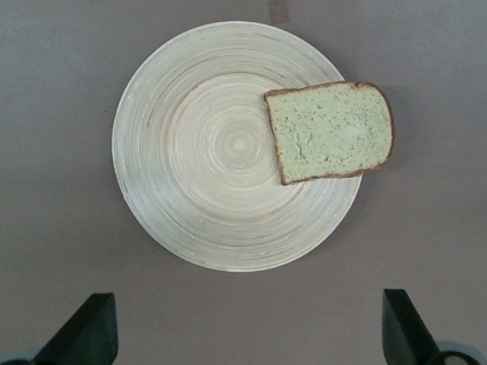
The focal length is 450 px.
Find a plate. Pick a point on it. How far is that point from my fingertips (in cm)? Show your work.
Where the fingertips would meet: at (252, 299), depth ≈ 16.4 cm
Plate: at (192, 144), depth ≈ 56.6 cm
Ahead = object depth - fingertip depth = 56.6 - 16.4 = 40.2 cm
Right of the fingertips ≈ -10.0 cm
Down from the fingertips ≈ -4.3 cm
Distance = √(ahead² + right² + down²) = √(40.2² + (-10.0)² + (-4.3)²) = 41.6 cm
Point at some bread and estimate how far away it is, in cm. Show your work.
Pixel: (331, 129)
Edge pixels: (275, 138), (391, 123)
Apparent span = √((391 - 275)² + (138 - 123)²) = 117 px
Actual span ≈ 13.8 cm
Depth = focal length × actual span / apparent span = 450 × 13.8 / 117 = 53.1 cm
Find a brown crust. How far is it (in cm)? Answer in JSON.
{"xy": [358, 84], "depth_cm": 50.2}
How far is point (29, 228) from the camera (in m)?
0.58
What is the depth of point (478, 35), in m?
0.55
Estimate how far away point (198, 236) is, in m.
0.56
